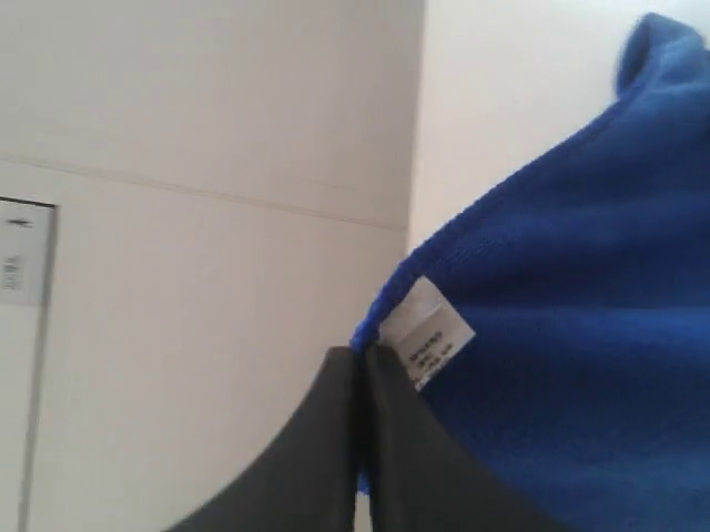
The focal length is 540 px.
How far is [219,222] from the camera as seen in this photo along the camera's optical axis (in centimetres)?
82.1

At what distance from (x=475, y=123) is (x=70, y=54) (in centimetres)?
54.0

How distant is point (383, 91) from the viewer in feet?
3.052

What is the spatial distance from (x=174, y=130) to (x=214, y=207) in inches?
4.89

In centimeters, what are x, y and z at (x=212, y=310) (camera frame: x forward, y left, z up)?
(81.7, 21.0, -10.4)

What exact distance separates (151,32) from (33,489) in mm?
632

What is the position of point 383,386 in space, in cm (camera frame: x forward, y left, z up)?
(9.6, -0.5, -2.5)

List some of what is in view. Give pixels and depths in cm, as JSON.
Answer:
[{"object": "white tag", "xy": [428, 331], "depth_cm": 12.8}]

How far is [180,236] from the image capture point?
0.797 m

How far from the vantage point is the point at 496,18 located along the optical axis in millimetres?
567

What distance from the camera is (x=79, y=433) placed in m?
0.737

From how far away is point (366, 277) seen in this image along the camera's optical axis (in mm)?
929

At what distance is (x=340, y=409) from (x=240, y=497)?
0.026m

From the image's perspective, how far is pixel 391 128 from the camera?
0.944 meters

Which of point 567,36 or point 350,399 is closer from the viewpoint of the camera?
point 350,399

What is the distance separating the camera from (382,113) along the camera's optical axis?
93.3 cm

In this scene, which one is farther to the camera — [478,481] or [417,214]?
[417,214]

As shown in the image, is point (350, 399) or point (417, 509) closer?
point (417, 509)
